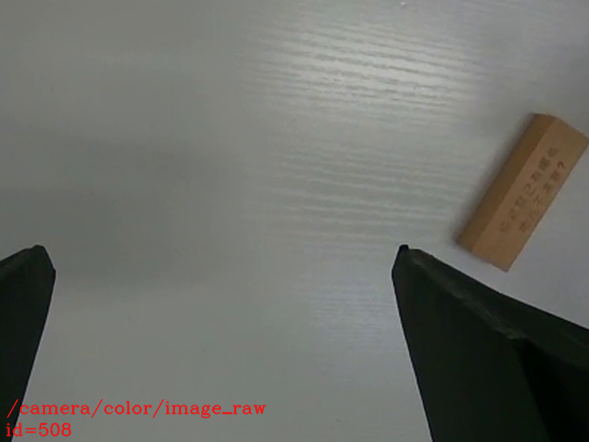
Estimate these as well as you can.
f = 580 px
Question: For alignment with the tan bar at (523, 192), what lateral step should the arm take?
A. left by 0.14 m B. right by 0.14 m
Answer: B

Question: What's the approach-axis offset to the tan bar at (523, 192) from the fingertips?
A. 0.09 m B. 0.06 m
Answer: A

